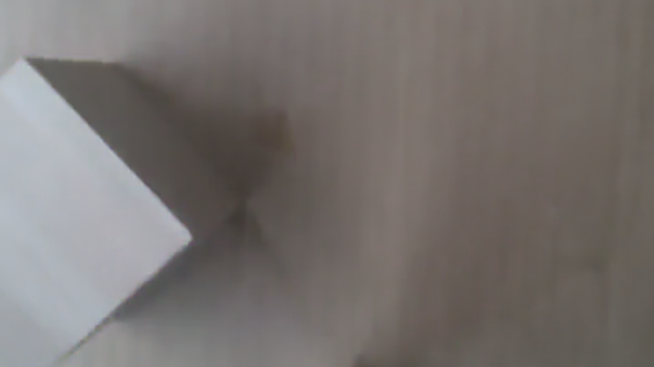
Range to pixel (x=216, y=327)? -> I'd estimate 0.267 m.
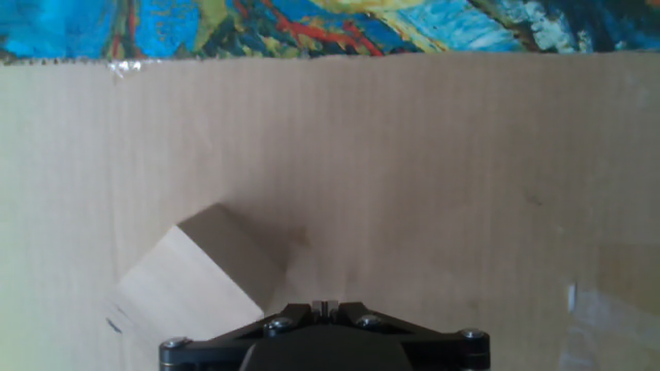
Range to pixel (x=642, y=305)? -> I'd estimate 0.271 m.
